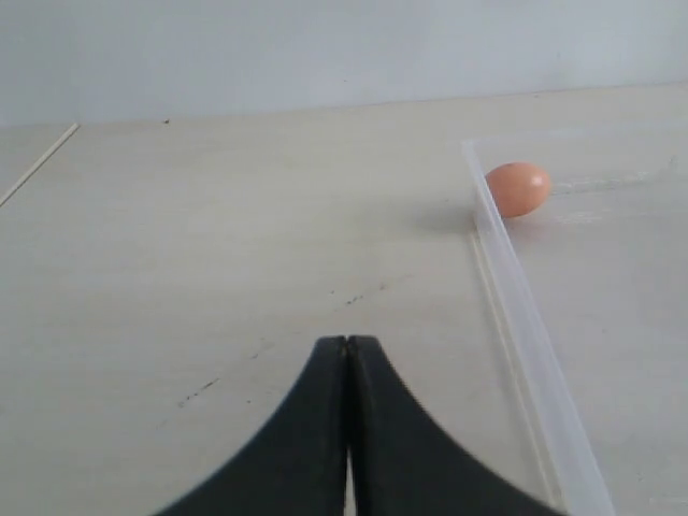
**Question:** What distance is the spot at (429,144) from the camera at?
**Answer:** 19.4 inches

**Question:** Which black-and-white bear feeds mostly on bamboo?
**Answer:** The giant panda

**Question:** I want to know how far the spot at (429,144) is from the table @ (215,270).
**Answer:** 9.3 inches

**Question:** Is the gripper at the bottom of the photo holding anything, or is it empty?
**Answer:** It is empty

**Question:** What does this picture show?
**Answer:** A dark gripper points over a pale, scuffed tabletop, with an orange-pink rounded object near a translucent bin on the right.

**Question:** Which lies at the greater depth: the spot at (52,247) or the spot at (405,376)?
**Answer:** The spot at (52,247)

**Question:** What depth would a depth sensor at the camera report for the table @ (215,270)?
**Answer:** 14.5 inches

